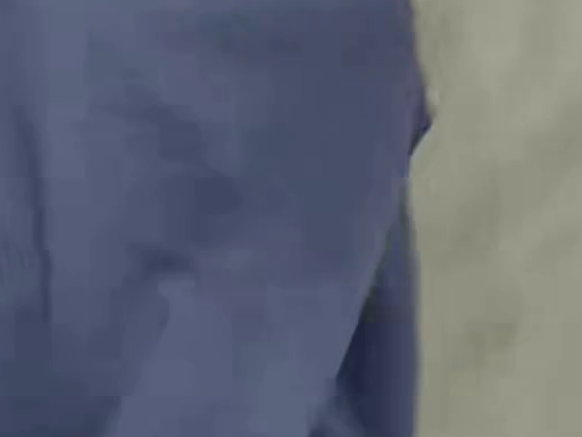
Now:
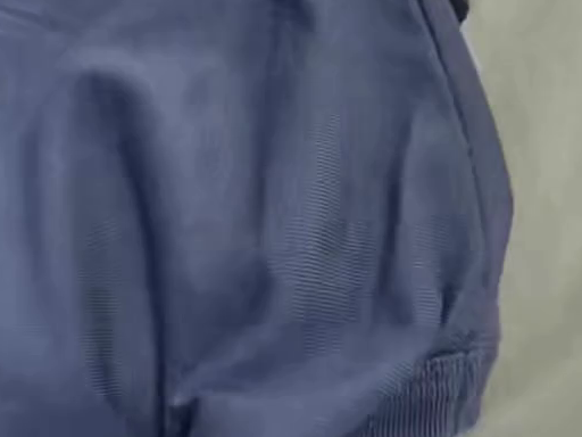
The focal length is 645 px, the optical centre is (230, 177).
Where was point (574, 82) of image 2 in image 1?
[497, 21]
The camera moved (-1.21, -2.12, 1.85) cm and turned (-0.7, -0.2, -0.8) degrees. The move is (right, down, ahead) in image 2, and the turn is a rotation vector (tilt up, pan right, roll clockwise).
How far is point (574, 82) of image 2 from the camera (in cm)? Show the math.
In image 1: (497, 21)
Lens distortion: too large to triangulate
Depth ≈ 15.3 cm
